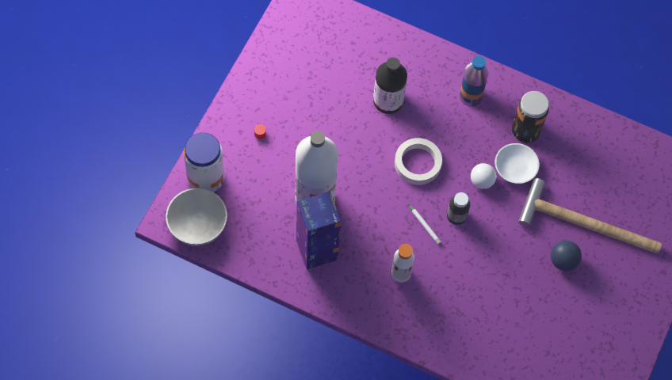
- Looking at this photo, what's the depth of the cylinder seen at 260,131?
- Looks like 3.23 m.
- Are the camera and the bottle seen at 402,263 more than 1.9 m apart?
- yes
- What's the camera depth reading for the jar seen at 204,161?
- Maybe 3.06 m.
- From where this photo was taken, how far away is the point at 282,186?
- Approximately 3.20 m.
- Tell me the distance between the camera and the point at 387,13.
- Maybe 4.48 m.
- What distance separates the point at 154,184 from the camera?
- Around 4.22 m.
- The point at 273,53 is how far from the camera?
- The point at 273,53 sits about 3.34 m away.
